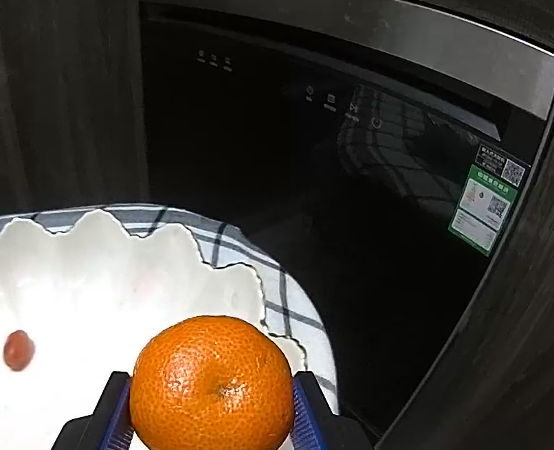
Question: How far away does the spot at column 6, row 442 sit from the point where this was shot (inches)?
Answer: 7.5in.

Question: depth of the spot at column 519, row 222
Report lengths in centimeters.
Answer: 29.8cm.

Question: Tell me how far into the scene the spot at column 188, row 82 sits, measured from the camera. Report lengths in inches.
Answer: 22.3in.

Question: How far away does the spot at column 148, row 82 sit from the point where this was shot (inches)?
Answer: 25.4in.

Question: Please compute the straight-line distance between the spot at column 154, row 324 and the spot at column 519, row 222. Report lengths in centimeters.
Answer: 28.5cm.

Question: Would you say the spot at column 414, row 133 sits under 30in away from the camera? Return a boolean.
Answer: True

